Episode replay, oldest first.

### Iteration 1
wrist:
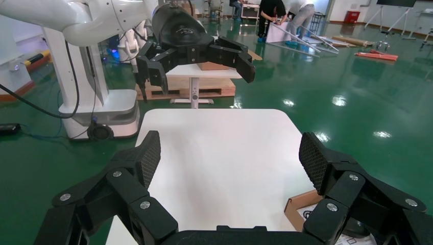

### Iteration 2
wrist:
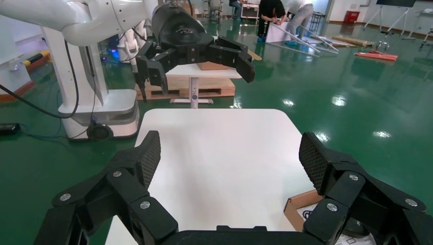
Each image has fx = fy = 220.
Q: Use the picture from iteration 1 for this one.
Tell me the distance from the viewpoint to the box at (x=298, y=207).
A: About 51 centimeters.
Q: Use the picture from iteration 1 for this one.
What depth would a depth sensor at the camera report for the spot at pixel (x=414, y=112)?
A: It's 232 centimeters away.
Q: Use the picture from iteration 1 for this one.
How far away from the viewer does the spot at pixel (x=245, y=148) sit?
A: It's roughly 73 centimeters from the lens.
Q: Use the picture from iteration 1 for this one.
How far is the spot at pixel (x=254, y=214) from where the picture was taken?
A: Roughly 53 centimeters.
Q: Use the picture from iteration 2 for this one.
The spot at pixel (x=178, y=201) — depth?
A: It's about 56 centimeters away.
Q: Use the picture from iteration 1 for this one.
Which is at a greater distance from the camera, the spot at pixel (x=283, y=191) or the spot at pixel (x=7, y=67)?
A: I'd go with the spot at pixel (x=7, y=67).
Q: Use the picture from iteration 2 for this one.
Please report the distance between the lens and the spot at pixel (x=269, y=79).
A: Approximately 305 centimeters.
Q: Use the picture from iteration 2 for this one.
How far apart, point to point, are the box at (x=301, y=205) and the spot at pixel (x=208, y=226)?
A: My estimate is 22 centimeters.
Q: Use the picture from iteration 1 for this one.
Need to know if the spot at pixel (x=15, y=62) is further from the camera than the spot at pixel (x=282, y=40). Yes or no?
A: no
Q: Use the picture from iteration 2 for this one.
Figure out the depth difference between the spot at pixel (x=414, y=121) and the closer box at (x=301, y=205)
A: Approximately 166 centimeters.
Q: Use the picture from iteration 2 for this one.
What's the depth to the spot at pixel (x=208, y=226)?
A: Estimated at 50 centimeters.
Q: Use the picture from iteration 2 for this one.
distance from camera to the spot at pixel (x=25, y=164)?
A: About 156 centimeters from the camera.
